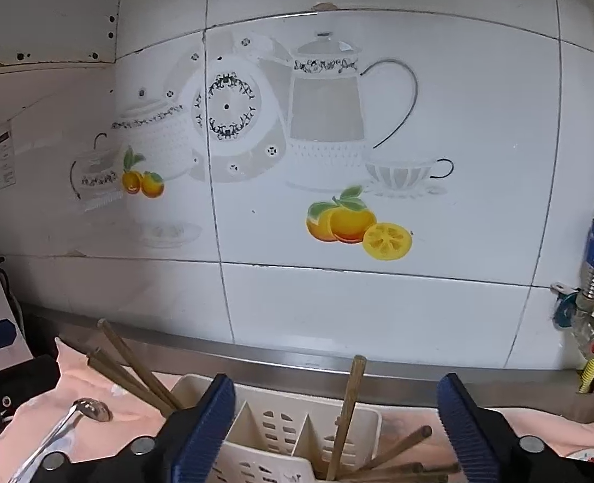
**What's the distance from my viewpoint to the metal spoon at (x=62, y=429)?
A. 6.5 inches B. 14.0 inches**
B. 14.0 inches

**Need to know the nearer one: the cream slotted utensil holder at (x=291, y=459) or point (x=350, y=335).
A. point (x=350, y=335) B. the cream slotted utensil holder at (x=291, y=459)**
B. the cream slotted utensil holder at (x=291, y=459)

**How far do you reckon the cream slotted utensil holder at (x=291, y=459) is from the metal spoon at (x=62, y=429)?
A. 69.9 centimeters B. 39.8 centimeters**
B. 39.8 centimeters

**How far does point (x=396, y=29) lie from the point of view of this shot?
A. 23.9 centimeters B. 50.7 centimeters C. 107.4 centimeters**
A. 23.9 centimeters

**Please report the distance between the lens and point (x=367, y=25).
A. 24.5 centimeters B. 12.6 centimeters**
A. 24.5 centimeters

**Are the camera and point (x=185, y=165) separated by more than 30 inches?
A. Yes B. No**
B. No

